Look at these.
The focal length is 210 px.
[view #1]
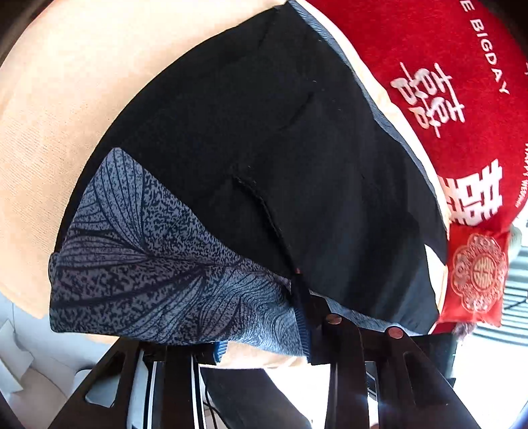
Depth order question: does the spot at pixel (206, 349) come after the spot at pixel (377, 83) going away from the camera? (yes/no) No
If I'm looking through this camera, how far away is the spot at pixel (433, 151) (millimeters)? 354
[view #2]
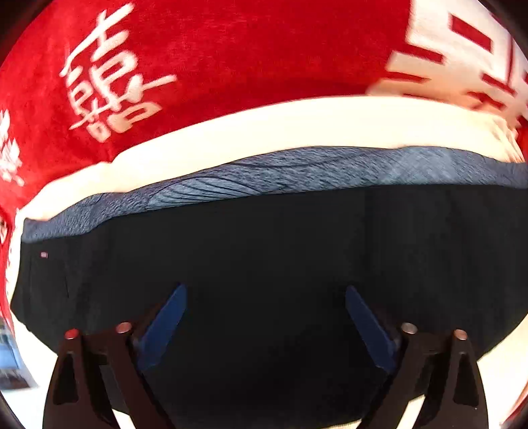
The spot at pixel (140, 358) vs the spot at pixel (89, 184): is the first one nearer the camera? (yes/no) Yes
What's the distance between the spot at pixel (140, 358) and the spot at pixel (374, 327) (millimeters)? 98
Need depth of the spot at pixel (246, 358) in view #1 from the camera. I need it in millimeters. 136
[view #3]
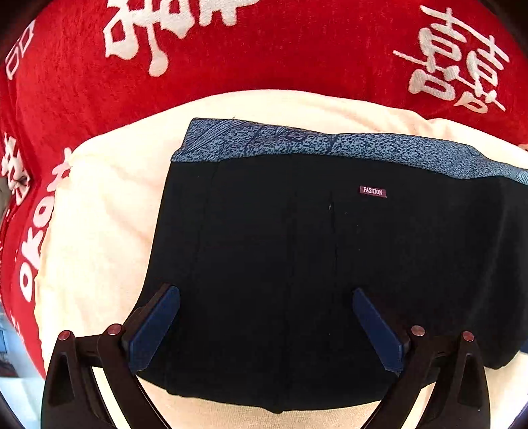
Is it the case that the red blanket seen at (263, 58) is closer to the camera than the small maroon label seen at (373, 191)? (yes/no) No
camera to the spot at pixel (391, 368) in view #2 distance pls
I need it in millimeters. 50
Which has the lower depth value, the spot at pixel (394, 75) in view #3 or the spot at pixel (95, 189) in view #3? spot at pixel (394, 75) in view #3
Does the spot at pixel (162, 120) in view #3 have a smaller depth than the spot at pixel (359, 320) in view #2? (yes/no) No
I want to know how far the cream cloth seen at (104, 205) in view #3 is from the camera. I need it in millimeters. 158
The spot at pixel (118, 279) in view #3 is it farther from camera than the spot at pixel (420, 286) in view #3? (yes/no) Yes
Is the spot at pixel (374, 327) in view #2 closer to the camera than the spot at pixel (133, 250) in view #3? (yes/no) Yes
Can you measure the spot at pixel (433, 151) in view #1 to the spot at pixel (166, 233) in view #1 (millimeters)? 545
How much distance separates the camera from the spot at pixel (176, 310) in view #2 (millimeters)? 98
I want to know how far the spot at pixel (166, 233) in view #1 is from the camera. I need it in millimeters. 80
